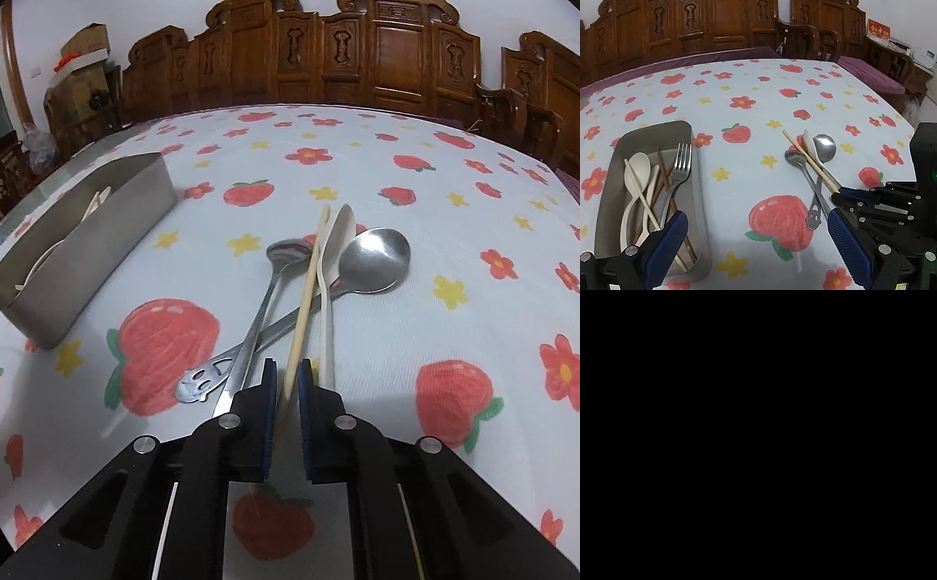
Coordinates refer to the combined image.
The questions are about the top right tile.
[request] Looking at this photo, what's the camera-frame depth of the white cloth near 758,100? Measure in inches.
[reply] 16.0 inches.
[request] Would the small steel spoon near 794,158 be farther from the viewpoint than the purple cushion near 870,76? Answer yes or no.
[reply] No.
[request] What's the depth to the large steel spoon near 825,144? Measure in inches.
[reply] 10.9 inches.
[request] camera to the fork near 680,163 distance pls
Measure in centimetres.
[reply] 25.3 centimetres.
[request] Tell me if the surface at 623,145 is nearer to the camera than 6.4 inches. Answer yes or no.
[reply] No.
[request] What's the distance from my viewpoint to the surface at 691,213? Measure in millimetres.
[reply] 206 millimetres.
